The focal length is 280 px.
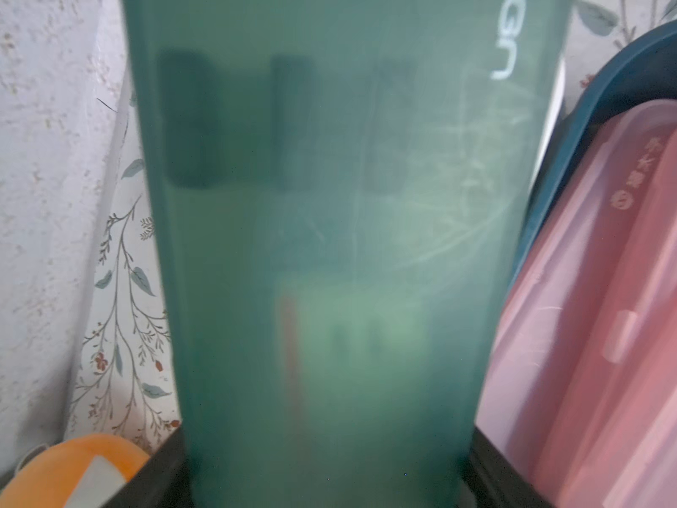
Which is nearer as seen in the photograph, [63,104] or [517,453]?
[517,453]

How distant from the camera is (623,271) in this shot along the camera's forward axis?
0.497ft

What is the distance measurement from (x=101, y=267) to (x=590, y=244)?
1.250 ft

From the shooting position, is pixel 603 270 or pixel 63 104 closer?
pixel 603 270

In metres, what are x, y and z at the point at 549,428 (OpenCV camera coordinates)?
(0.123, 0.095, 0.169)

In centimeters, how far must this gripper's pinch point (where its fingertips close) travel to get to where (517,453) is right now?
14.8

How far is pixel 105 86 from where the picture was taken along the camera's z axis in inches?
10.33

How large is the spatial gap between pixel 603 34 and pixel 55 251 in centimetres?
45.5

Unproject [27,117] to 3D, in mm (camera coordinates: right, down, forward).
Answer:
(-251, -104, 221)

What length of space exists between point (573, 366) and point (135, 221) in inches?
13.54

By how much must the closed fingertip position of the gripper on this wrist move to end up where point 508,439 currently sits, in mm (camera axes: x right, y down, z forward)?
(104, 54, 78)

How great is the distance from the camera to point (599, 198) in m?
0.157

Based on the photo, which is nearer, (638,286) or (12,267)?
(638,286)

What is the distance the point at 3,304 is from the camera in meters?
0.239

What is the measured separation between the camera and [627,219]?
151mm

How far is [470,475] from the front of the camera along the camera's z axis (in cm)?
7.6

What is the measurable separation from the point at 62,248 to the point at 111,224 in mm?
60

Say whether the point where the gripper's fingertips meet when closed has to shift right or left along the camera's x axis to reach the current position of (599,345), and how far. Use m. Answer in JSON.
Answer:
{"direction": "right", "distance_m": 0.144}

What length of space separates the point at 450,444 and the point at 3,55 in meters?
0.350

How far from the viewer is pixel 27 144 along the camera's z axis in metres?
0.225

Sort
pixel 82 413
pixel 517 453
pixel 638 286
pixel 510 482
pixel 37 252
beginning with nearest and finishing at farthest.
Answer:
1. pixel 510 482
2. pixel 638 286
3. pixel 517 453
4. pixel 37 252
5. pixel 82 413

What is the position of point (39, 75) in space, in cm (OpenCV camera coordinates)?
(-24.1, -13.5, 22.0)

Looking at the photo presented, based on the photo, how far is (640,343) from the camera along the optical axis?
0.482 feet

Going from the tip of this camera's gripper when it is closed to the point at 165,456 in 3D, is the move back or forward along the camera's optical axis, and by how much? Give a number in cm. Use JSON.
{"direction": "back", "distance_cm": 2.5}

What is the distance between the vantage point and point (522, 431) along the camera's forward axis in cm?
17.2

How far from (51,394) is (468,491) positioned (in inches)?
16.44

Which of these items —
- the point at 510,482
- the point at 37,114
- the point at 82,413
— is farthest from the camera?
the point at 82,413
